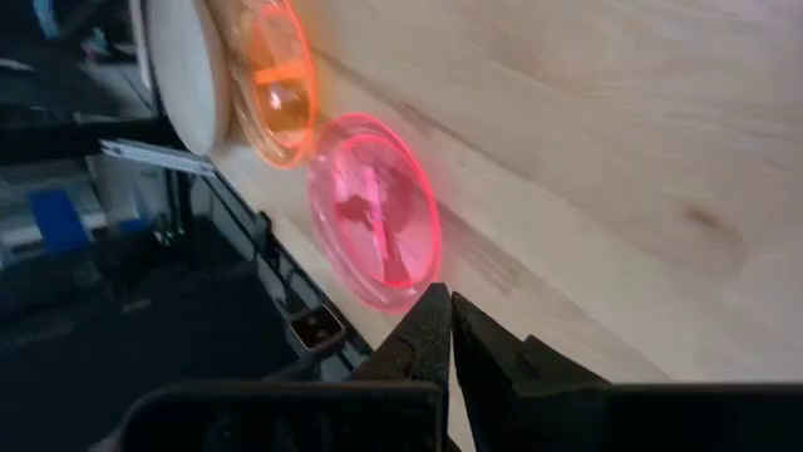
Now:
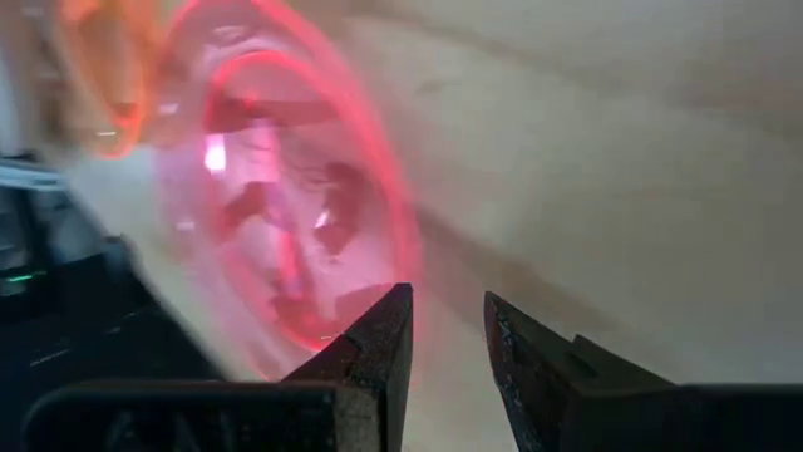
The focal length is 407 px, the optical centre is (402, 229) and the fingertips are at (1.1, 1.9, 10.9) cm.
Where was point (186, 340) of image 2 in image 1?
[302, 281]
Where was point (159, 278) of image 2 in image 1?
[289, 240]
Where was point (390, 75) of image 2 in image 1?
[445, 158]
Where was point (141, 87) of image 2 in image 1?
[305, 142]
